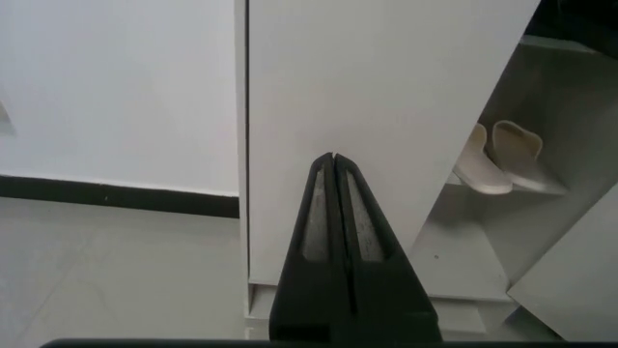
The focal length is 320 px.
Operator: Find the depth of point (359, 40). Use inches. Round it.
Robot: about 10 in
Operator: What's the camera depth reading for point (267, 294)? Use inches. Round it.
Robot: about 24 in
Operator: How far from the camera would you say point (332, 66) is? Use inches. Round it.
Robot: about 10 in
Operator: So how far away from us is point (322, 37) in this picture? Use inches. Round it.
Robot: about 10 in
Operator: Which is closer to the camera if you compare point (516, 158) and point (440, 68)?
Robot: point (440, 68)
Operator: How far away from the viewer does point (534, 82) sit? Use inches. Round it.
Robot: about 21 in
